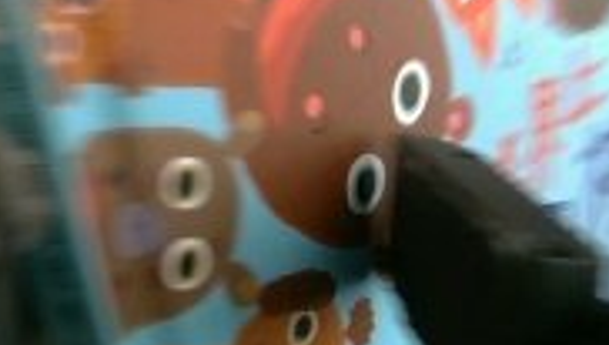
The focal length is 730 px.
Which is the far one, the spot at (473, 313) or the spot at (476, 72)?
the spot at (476, 72)

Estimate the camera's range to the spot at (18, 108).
7.1 cm

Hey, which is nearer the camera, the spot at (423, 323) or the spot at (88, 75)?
the spot at (88, 75)

